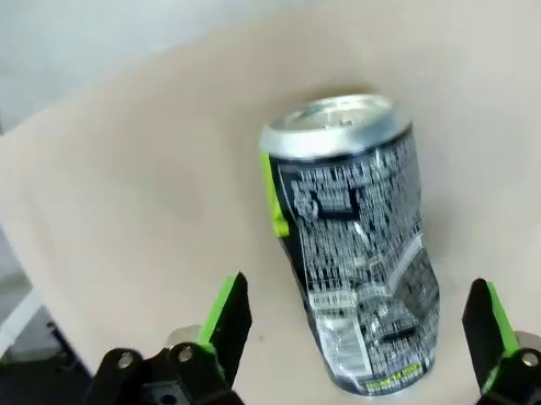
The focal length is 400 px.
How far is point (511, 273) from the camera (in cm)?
19.1
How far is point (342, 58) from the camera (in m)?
0.152
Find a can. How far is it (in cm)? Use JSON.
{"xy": [352, 265], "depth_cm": 12.8}
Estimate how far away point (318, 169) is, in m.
0.117
